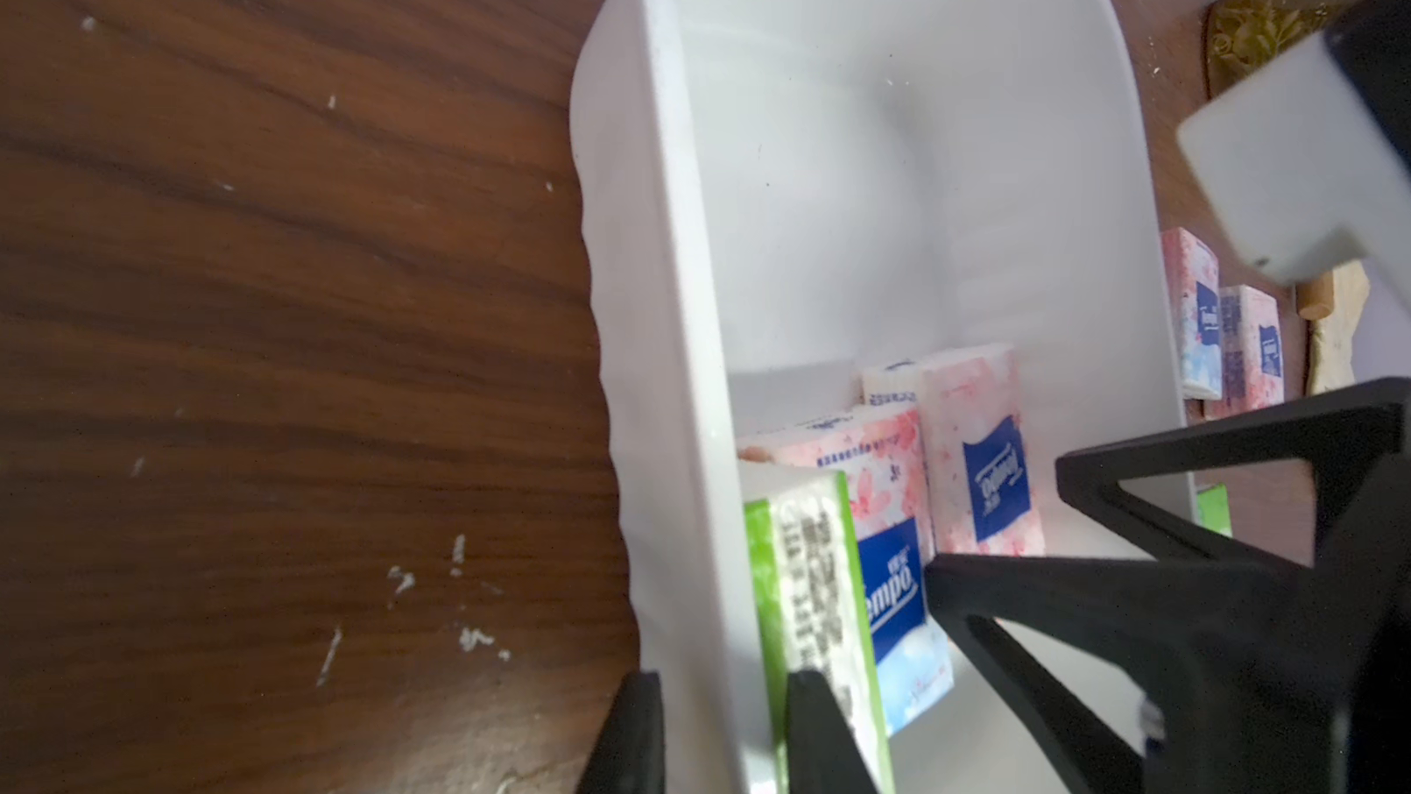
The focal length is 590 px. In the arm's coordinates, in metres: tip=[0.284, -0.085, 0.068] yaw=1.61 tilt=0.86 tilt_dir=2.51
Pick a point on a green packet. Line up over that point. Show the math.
Green packet: at (807, 597)
Going straight down, the gripper lands at: (738, 678)
Gap right in the image ≈ 0.012 m
Gap up in the image ≈ 0.011 m
Image right, in the arm's axes = (cos(yaw), sin(yaw)) = (cos(1.61), sin(1.61)) = (-0.039, 0.999)
Image up, in the arm's axes = (-sin(yaw), cos(yaw)) = (-0.999, -0.039)
Move = gap right · image right + gap up · image up = 0.012 · (-0.039, 0.999) + 0.011 · (-0.999, -0.039) = (-0.011, 0.012) m
Target = tip + move = (0.284, -0.085) + (-0.011, 0.012) = (0.273, -0.073) m
Length of the move = √((-0.011)² + 0.012²) = 0.016 m
Lined up before the move (within 0.02 m)? 0.016 < 0.02, so yes
